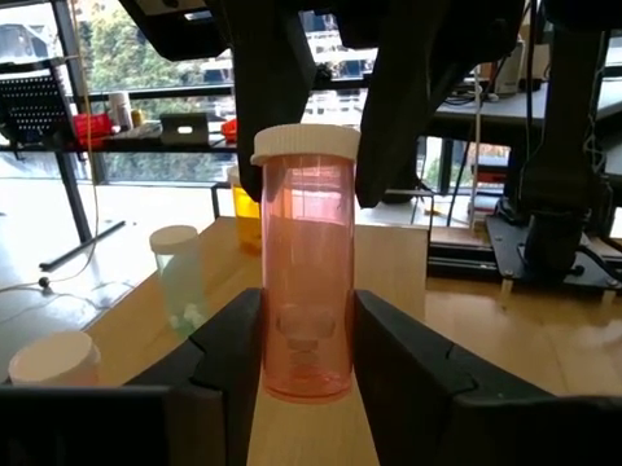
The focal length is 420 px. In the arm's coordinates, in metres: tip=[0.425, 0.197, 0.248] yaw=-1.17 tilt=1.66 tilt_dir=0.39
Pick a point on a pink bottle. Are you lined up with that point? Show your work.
Pink bottle: pixel (306, 153)
Spot straight below the gripper: (309, 309)
Gap right in the picture ≈ 0.000 m
Gap up in the picture ≈ -0.002 m
Picture right, in the arm's axes = (cos(yaw), sin(yaw)) = (cos(-1.17), sin(-1.17)) = (0.390, -0.921)
Picture up, in the arm's axes = (-sin(yaw), cos(yaw)) = (0.921, 0.390)
Move = gap right × picture right + gap up × picture up = 0.000 × (0.390, -0.921) + (-0.002) × (0.921, 0.390) = (-0.002, -0.001) m
Goal = tip + move = (0.425, 0.197) + (-0.002, -0.001) = (0.423, 0.196) m
Length of the move = √((-0.002)² + (-0.001)²) = 0.002 m
Lined up (within 0.02 m)? 0.002 < 0.02, so yes
